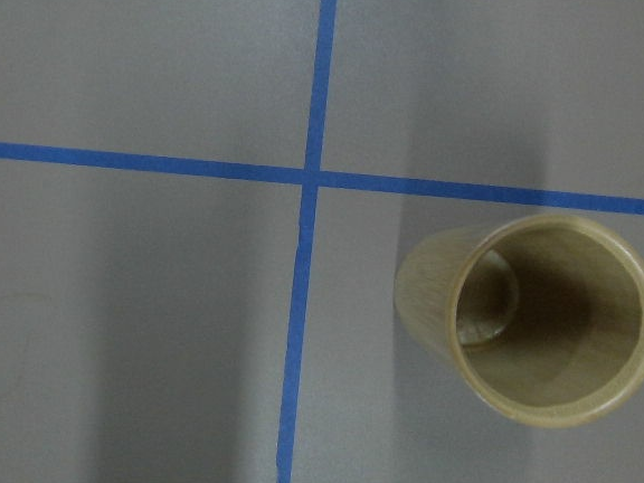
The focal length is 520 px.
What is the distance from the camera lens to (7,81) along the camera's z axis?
0.319 metres

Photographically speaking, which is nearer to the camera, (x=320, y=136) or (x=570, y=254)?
(x=570, y=254)

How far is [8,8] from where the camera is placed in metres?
0.319

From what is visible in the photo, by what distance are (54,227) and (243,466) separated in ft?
0.624

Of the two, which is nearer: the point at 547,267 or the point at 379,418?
the point at 547,267

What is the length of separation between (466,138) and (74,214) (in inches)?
9.83

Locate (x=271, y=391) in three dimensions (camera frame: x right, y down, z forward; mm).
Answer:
(-32, 94, 323)

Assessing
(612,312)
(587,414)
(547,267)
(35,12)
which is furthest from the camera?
(35,12)

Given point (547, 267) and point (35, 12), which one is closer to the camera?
point (547, 267)

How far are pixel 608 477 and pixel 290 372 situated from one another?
8.20 inches

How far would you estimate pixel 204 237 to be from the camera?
1.055 ft

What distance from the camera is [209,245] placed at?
1.055 feet

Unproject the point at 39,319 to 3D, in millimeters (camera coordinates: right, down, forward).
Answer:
(-177, 49, 321)

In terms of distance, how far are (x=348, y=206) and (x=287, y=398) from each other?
0.125 meters

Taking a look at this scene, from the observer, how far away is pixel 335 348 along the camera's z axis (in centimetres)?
32.3

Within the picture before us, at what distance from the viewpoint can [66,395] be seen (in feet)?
1.053

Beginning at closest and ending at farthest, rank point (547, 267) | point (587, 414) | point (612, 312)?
point (587, 414), point (612, 312), point (547, 267)

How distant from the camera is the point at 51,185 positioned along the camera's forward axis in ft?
1.050

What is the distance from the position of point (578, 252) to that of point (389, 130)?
0.453ft

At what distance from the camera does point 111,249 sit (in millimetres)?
321

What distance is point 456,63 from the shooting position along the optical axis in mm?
323

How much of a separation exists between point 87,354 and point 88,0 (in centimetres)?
22.3

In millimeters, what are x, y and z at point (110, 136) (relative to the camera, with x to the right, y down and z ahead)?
(-133, -65, 320)
